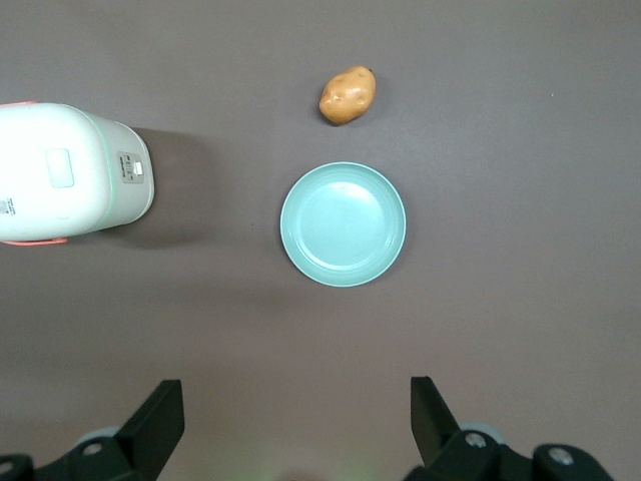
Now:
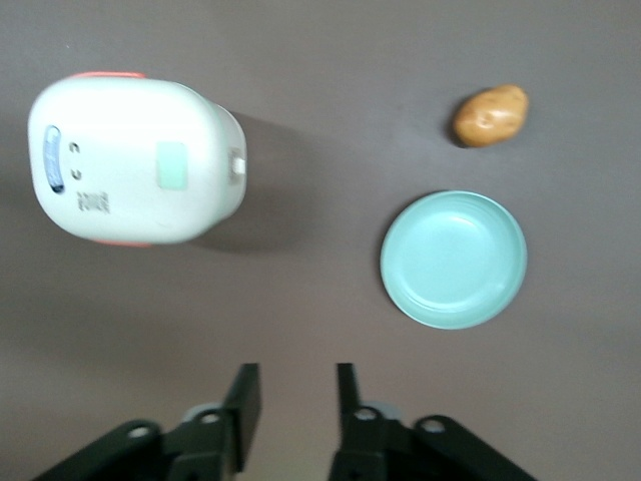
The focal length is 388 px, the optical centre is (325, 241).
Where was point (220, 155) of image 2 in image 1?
[103, 156]
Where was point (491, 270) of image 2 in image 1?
[381, 228]
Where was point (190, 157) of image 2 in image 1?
[74, 159]
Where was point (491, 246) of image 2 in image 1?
[376, 207]
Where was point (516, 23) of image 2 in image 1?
[357, 16]
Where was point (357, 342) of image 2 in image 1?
[278, 313]
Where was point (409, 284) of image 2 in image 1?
[312, 252]
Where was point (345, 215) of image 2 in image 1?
[246, 201]
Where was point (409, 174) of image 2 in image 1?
[294, 156]
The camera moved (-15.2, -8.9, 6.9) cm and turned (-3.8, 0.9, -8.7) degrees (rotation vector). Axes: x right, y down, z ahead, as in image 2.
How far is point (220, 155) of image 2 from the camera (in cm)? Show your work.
In image 1: (103, 156)
Lens distortion: small
Without the rotation = (103, 156) rotated by (3.8, -0.9, 8.7) degrees = (108, 93)
Disparity in x = 108 - 220 = -112 px
Pixels from centre = 108 - 325 = -217 px
Depth = (focal length * move right - pixels from centre * move ahead) / disparity = (388 * (-15.2) - (-217) * 6.9) / (-112) = (-5897.6 - (-1497.3)) / (-112) = -4400.3 / (-112) = 39.3 cm
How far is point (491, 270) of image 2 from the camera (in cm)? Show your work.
In image 1: (381, 228)
Lens distortion: small
Without the rotation = (381, 228) rotated by (3.8, -0.9, 8.7) degrees = (378, 210)
Disparity in x = 378 - 491 = -113 px
Pixels from centre = 378 - 325 = 53 px
Depth = (focal length * move right - pixels from centre * move ahead) / disparity = (388 * (-15.2) - 53 * 6.9) / (-113) = (-5897.6 - 365.7) / (-113) = -6263.3 / (-113) = 55.4 cm
